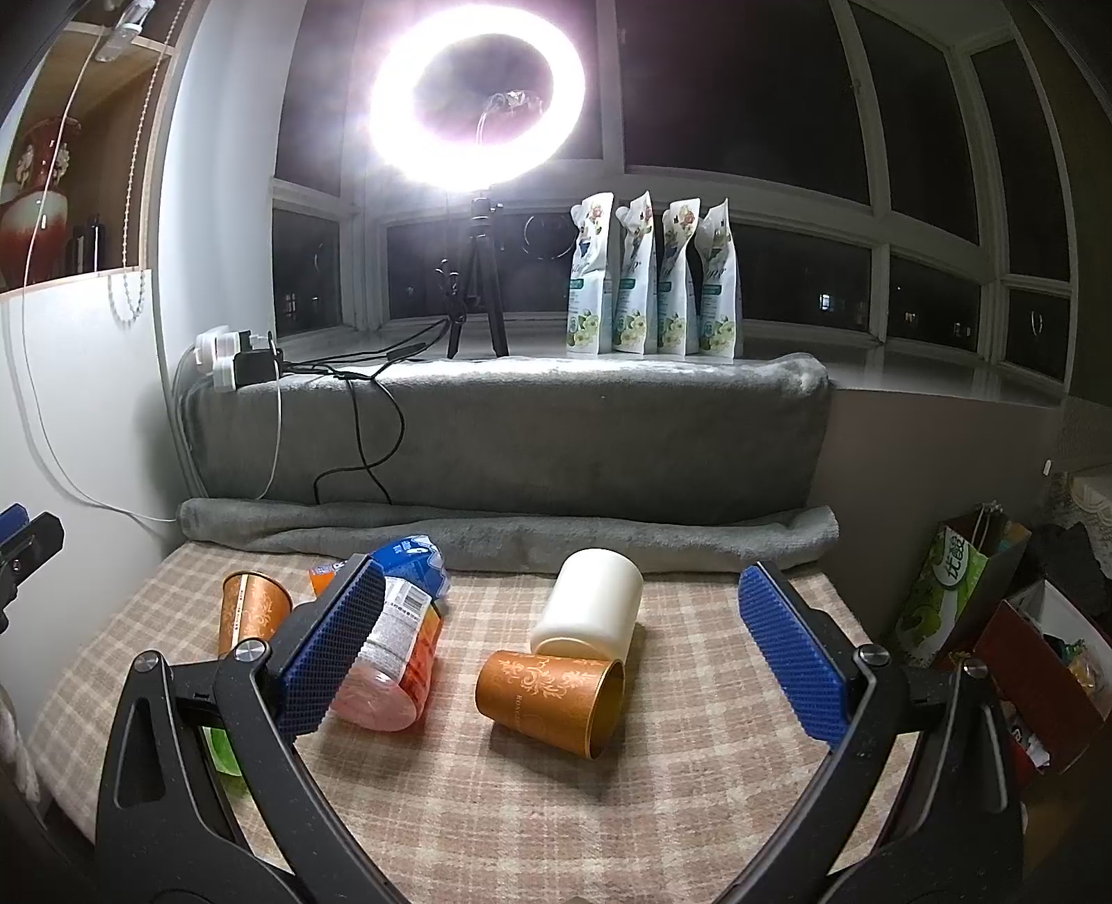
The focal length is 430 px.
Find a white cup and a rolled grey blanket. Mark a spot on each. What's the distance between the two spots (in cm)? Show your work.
White cup: pixel (591, 612), depth ~ 28.2 cm
Rolled grey blanket: pixel (507, 536), depth ~ 42.3 cm
Difference in the image plane ~ 7.8 cm
Depth difference = 42.3 - 28.2 = 14.1 cm
Straight-line distance = sqrt(difference in the image plane**2 + depth difference**2) = sqrt(7.8**2 + 14.1**2) = 16.1 cm
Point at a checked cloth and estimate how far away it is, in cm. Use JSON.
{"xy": [557, 800], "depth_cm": 19.4}
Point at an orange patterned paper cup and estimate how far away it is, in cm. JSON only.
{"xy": [549, 698], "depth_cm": 22.0}
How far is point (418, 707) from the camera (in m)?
0.226
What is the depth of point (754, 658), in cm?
29.6
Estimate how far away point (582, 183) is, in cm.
100.8
